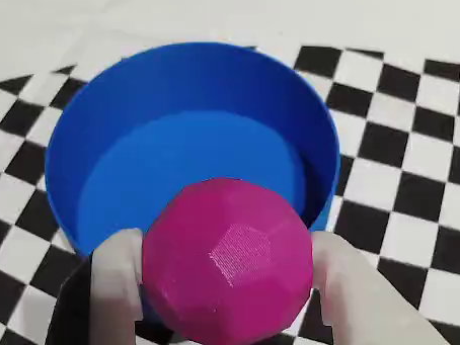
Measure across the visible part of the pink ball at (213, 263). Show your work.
Actual span ≈ 3.7 cm
Endpoints: (143, 263), (312, 263)
Apparent span = 312 − 143 = 169 px
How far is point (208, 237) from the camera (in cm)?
11.3
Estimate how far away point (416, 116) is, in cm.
24.0
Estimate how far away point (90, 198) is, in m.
0.215
